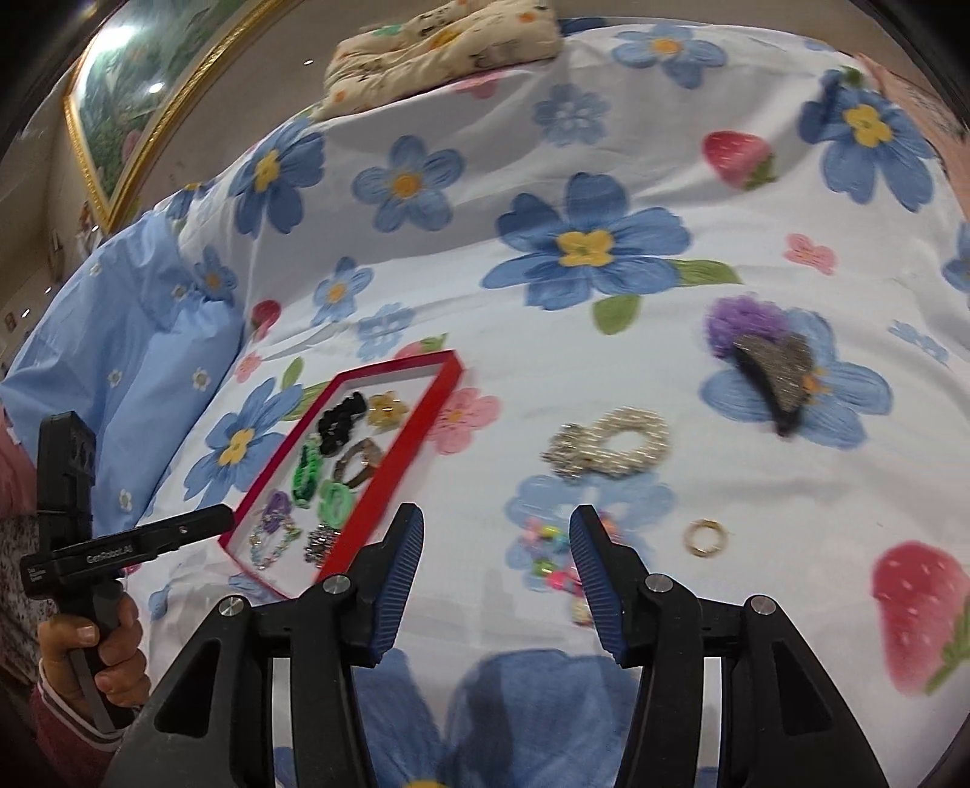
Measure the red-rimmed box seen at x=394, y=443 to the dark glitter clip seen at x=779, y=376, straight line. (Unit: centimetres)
~30.8 centimetres

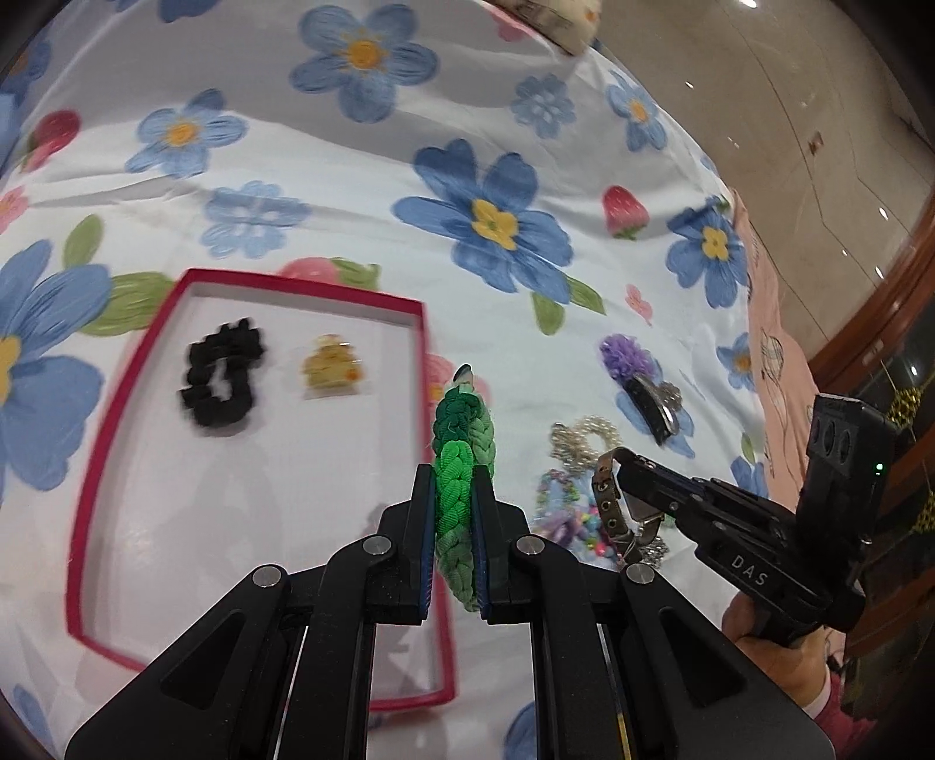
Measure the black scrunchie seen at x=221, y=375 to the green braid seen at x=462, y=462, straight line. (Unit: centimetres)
~19.0 centimetres

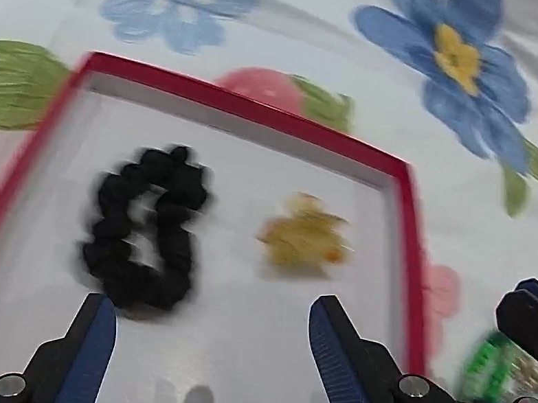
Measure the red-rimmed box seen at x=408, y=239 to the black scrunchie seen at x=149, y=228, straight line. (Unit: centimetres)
~15.0 centimetres

